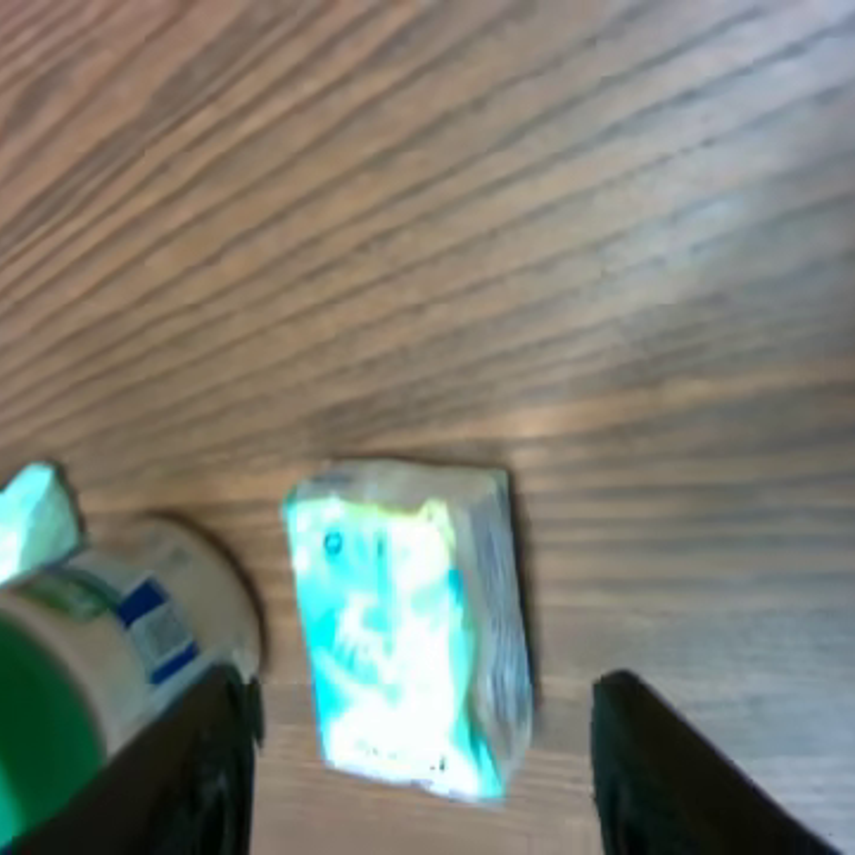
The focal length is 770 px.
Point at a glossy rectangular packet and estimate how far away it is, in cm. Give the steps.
Pixel: (400, 621)
Edge pixels: (392, 460), (432, 793)
Apparent size = sqrt((432 - 392)^2 + (793 - 460)^2) = 335 px
Physical size: about 7.8 cm
Distance from the camera = focal length * physical size / apparent size = 770 * 7.8 / 335 = 17.9 cm
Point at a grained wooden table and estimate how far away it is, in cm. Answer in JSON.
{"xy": [761, 238], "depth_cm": 14.1}
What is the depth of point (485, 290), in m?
0.169
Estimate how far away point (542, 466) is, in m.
0.175
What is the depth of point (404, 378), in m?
0.185
